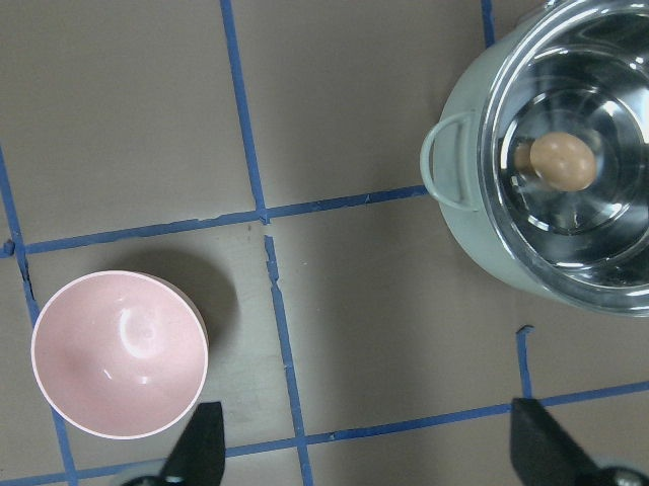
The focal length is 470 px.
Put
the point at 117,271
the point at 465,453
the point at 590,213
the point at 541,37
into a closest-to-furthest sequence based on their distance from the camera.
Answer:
the point at 541,37
the point at 117,271
the point at 590,213
the point at 465,453

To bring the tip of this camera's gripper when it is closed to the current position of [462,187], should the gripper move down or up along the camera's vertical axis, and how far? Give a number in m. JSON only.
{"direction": "up", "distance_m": 0.101}

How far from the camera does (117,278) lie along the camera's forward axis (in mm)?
413

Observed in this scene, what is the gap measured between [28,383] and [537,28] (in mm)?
553

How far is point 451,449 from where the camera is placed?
49.4 cm

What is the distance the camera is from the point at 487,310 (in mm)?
478

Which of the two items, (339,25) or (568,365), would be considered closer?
(339,25)

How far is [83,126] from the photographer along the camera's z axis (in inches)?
17.57

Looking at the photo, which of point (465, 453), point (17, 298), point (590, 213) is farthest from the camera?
point (465, 453)

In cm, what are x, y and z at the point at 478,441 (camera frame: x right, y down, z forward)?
(15.9, 20.7, 49.4)

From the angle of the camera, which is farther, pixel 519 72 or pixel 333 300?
pixel 333 300

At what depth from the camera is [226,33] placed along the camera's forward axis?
44.1cm

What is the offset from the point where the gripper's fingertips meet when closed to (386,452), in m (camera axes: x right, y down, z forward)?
(0.050, 0.160, 0.332)

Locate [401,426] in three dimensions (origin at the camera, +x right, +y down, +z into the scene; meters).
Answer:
(0.077, 0.190, 0.489)

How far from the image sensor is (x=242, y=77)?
0.446m

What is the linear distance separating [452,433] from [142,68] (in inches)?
18.82

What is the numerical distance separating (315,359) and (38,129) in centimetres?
35.0

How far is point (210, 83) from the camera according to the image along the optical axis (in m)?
0.445

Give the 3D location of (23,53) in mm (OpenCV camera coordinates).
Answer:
(-284, -180, 437)

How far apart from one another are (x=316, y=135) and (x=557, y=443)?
1.236 feet

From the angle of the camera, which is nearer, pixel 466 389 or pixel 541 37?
pixel 541 37

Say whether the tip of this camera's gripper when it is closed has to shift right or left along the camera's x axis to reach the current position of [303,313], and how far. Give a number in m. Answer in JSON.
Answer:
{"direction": "left", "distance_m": 0.036}

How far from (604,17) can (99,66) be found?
428mm

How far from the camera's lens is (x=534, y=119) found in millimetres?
416

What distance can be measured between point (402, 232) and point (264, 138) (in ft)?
0.535

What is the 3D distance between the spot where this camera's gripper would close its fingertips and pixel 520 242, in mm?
229

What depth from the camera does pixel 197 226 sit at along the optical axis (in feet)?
1.511
